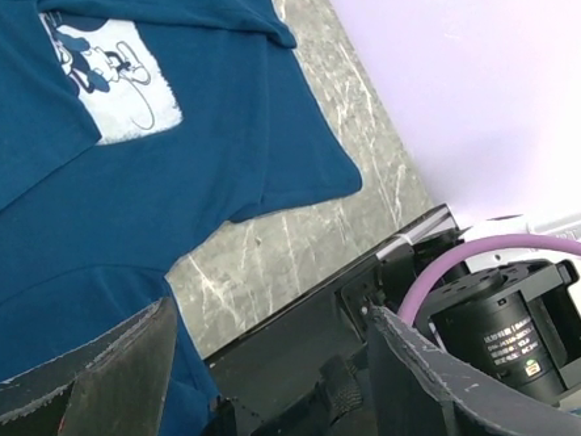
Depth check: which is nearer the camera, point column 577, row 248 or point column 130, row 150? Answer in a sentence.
Point column 577, row 248 is closer.
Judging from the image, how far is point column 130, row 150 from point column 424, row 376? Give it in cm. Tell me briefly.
Roughly 42.2 cm in a straight line.
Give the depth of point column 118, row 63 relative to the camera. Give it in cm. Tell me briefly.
50.1 cm.
